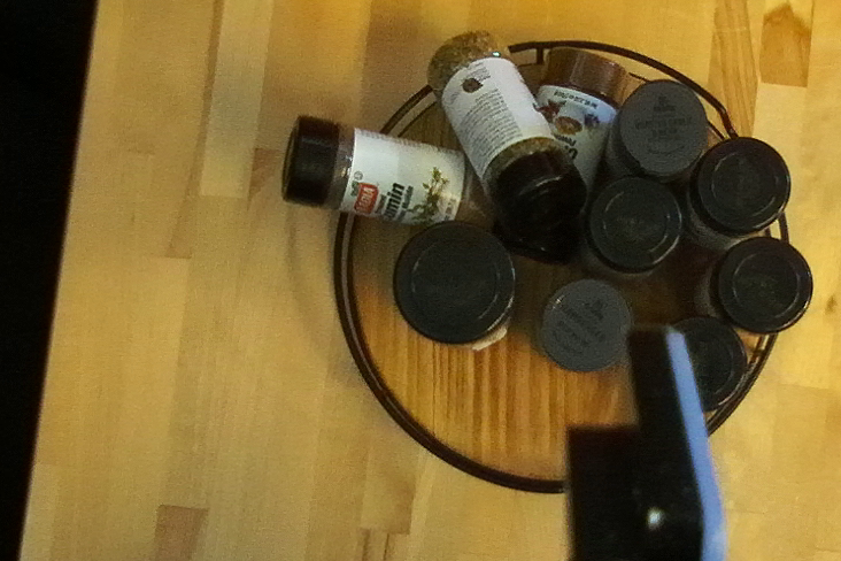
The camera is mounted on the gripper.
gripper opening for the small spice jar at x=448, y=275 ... 2.1 inches
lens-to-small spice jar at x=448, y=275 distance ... 20.9 inches
